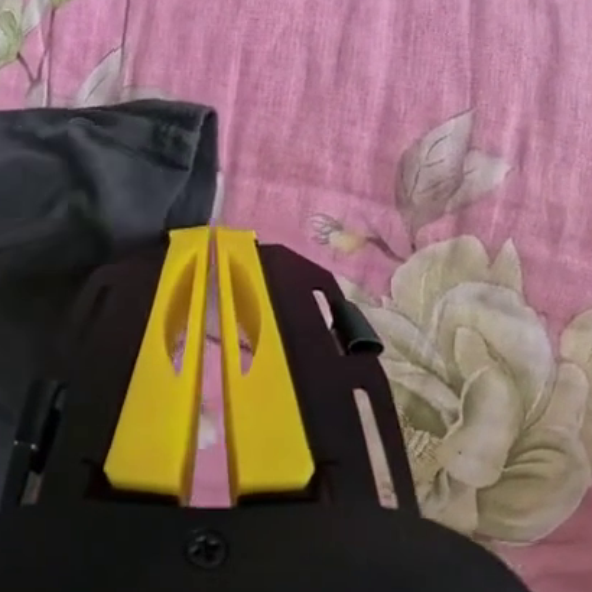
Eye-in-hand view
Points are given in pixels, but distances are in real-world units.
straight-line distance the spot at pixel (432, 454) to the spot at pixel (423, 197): 11.5 centimeters
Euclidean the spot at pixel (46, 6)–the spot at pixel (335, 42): 18.2 centimeters
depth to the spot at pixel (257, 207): 18.1 centimeters
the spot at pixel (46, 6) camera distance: 17.3 centimeters
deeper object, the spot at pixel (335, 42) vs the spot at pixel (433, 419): the spot at pixel (433, 419)
